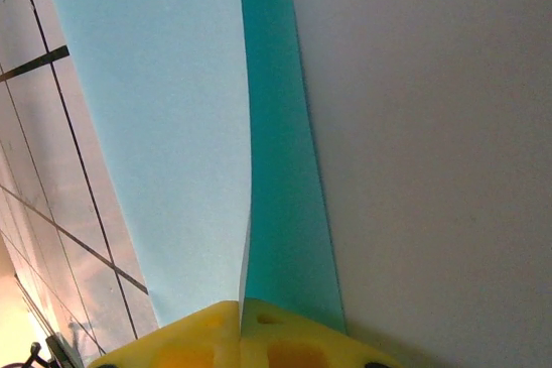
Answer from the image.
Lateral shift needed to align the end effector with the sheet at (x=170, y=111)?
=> left 17mm
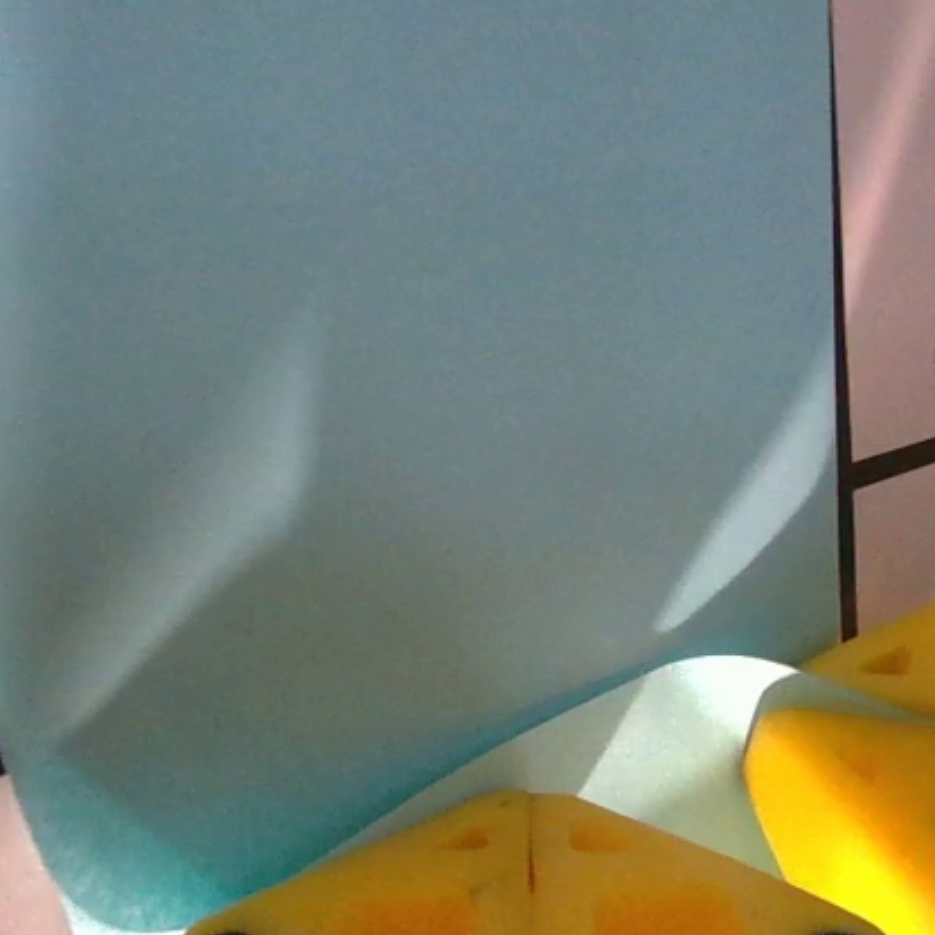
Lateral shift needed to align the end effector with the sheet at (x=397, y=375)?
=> left 11mm
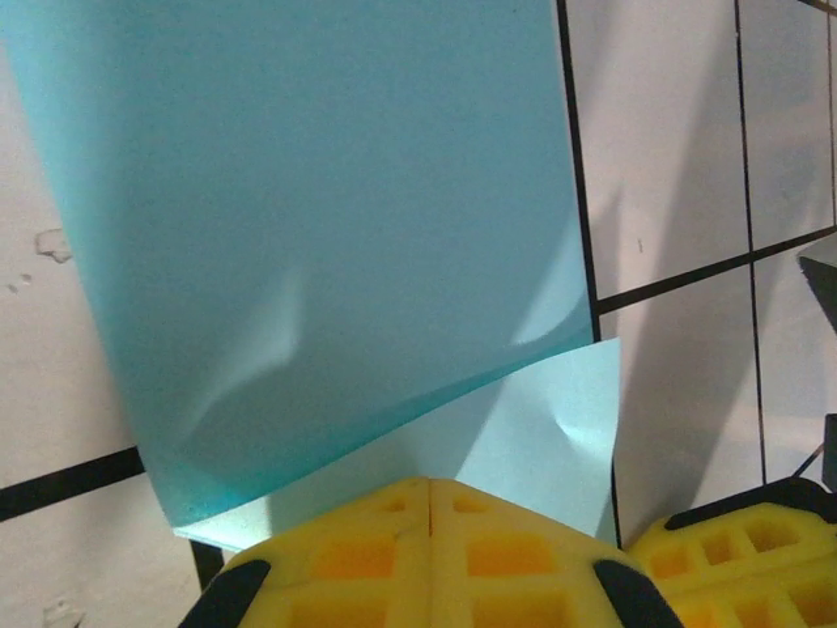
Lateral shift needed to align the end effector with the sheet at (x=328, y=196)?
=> left 16mm
